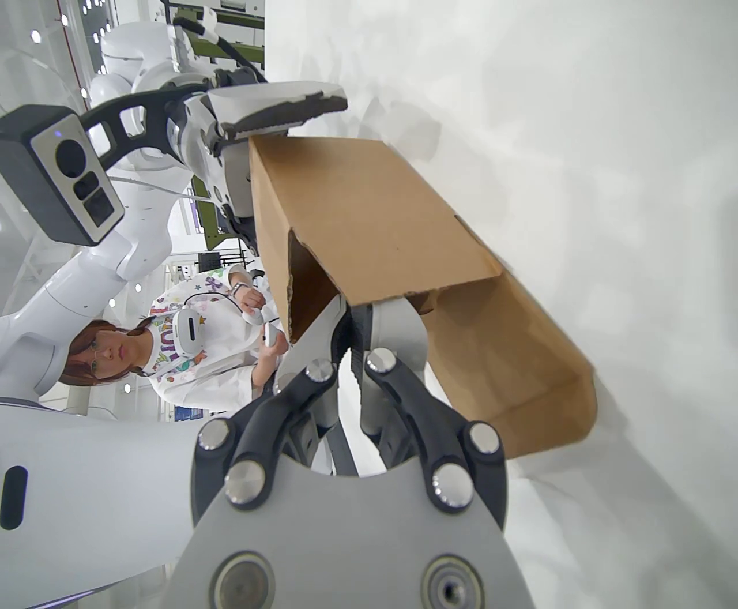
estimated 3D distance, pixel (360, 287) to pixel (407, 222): 4.2 cm
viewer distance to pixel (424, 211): 12.7 cm
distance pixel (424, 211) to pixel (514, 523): 15.5 cm
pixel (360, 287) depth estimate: 9.8 cm
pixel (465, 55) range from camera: 10.7 cm
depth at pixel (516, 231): 10.2 cm
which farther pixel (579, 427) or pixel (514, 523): pixel (514, 523)
